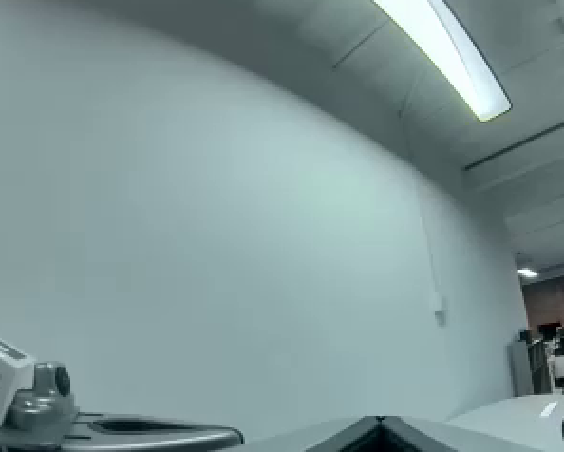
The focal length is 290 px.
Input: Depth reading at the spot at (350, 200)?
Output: 1.145 m
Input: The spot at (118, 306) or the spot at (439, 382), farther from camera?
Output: the spot at (439, 382)
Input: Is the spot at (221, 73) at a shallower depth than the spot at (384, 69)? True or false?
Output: true
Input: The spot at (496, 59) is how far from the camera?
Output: 1.216 m
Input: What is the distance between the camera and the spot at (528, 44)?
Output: 1.069 m
